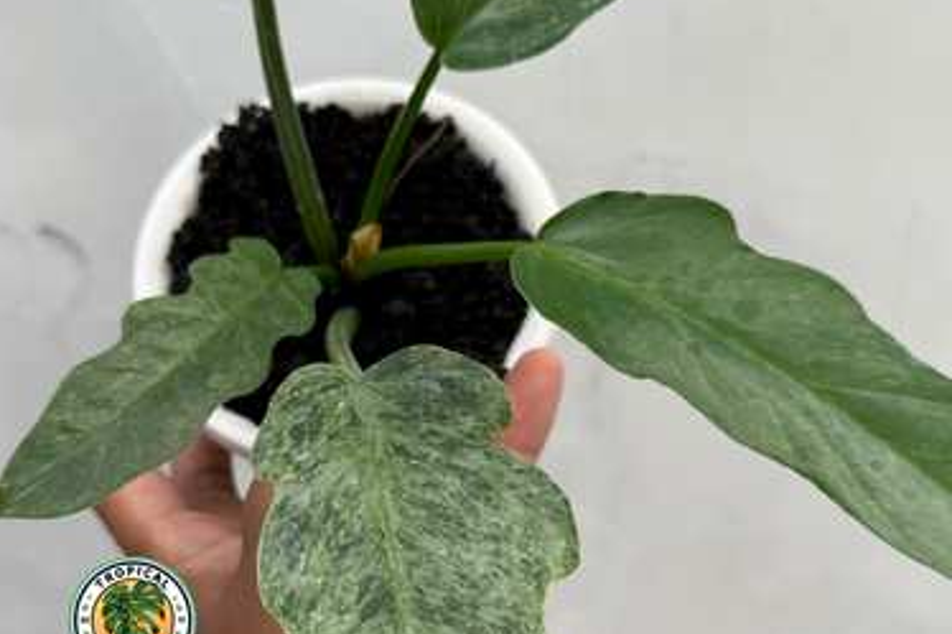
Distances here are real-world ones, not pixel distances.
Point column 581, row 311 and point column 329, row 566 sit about 8.0 centimeters from each other.
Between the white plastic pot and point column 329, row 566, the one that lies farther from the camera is the white plastic pot.
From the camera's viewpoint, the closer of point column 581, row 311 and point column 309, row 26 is point column 581, row 311.
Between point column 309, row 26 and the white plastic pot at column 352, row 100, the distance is 8.5 centimeters.
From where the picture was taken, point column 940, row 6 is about 51.2 centimeters away.
